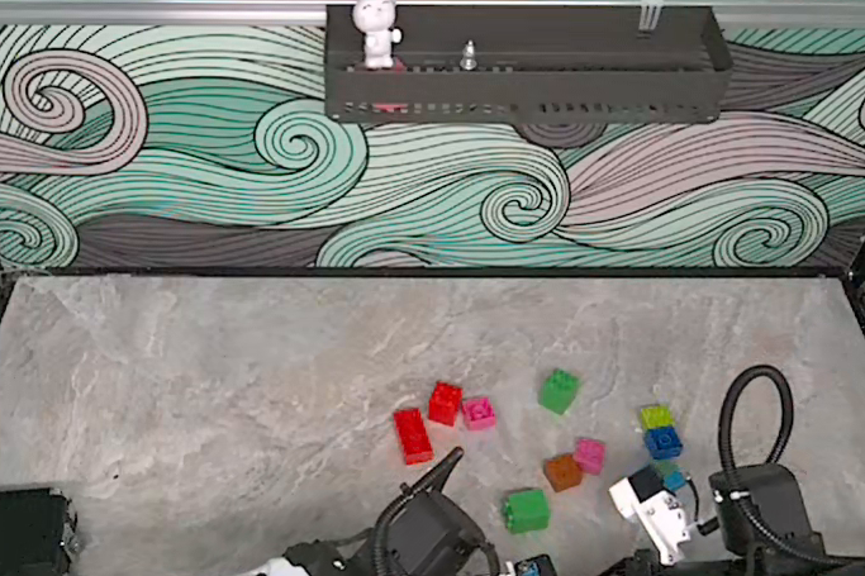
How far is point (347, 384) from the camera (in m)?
1.12
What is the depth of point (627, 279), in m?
1.26
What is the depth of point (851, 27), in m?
1.01
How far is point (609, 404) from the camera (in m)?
1.10
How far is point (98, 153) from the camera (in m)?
1.12
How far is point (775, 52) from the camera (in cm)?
102.9
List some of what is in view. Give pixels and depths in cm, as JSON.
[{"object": "white rabbit figurine", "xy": [374, 6], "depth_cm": 90.6}]
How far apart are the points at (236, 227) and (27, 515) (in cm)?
47.5
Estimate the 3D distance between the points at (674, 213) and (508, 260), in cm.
22.6
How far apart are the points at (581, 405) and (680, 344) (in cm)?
16.7
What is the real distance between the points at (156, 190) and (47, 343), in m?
0.24
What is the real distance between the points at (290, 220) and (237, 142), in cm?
13.4
